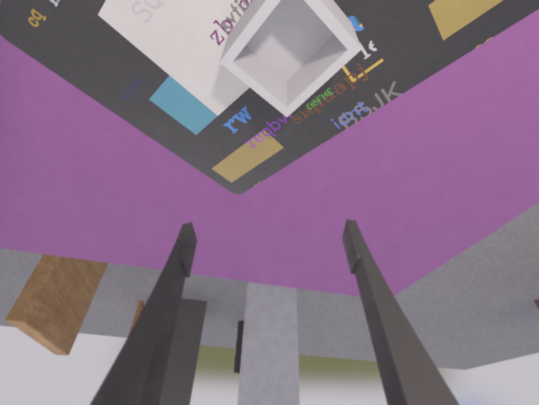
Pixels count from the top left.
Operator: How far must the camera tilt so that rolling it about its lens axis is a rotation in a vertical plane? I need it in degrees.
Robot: 39°
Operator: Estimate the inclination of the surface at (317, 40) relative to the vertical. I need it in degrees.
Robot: 90°
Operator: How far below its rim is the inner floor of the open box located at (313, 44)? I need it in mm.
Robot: 51 millimeters
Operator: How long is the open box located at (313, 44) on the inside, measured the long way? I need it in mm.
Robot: 75 millimeters
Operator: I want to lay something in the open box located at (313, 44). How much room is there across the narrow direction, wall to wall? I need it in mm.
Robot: 68 millimeters
